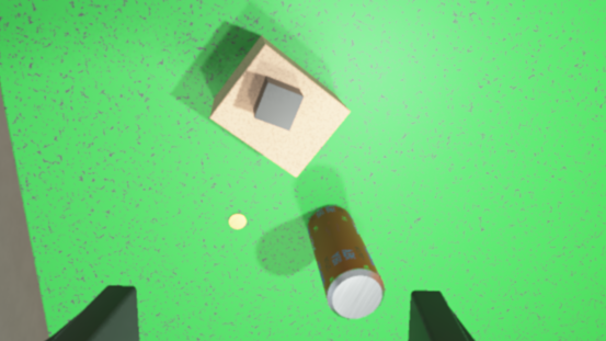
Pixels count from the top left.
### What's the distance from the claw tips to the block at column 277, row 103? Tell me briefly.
27.1 centimeters in a straight line.

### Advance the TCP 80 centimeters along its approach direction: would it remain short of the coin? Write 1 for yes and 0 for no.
0

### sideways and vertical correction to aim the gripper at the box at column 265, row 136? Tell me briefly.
About 3.6 centimeters left and 0.5 centimeters up.

